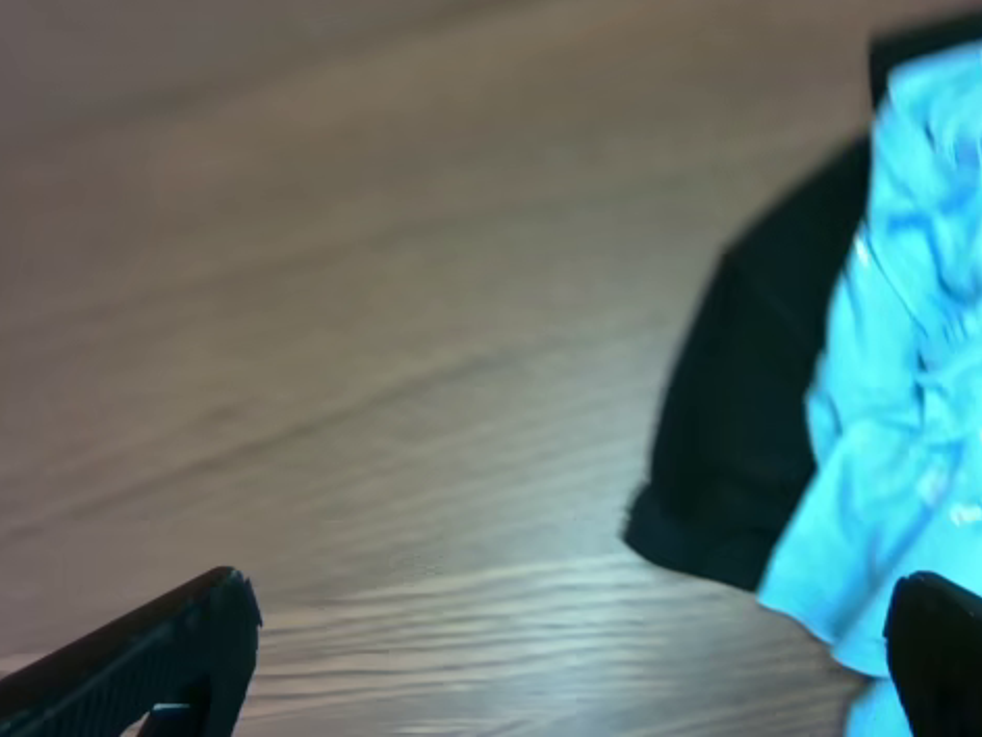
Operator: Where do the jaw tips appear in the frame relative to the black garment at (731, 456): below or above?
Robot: Below
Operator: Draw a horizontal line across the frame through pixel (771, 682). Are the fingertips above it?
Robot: Yes
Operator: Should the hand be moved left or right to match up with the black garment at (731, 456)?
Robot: Right
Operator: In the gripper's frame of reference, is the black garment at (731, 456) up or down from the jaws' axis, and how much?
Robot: Down 4.6in
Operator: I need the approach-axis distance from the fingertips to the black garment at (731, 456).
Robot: 8.7in
